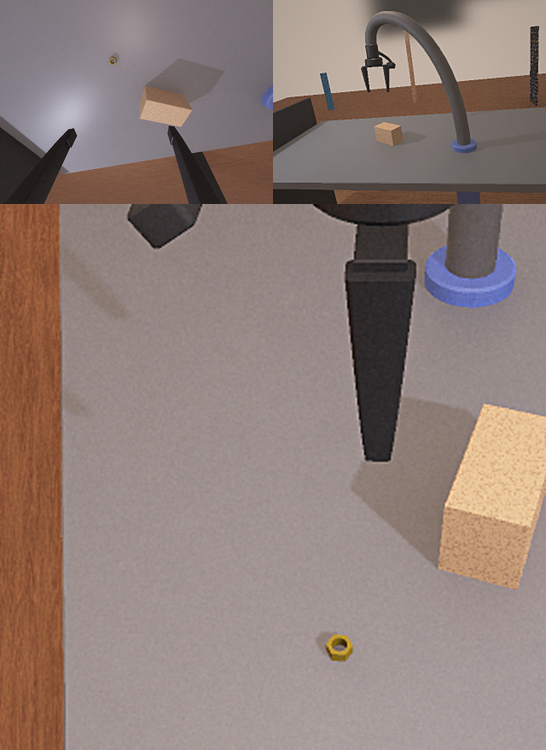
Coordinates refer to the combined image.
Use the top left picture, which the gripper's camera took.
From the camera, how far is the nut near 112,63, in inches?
I'd estimate 11.4 inches.
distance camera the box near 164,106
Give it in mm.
I'd say 281 millimeters.
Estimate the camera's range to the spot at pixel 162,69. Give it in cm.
Its depth is about 30.4 centimeters.
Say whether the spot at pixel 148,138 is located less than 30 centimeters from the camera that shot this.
no
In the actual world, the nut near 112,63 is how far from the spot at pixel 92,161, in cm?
I get 45.6 centimeters.
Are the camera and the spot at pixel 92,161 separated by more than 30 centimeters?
yes
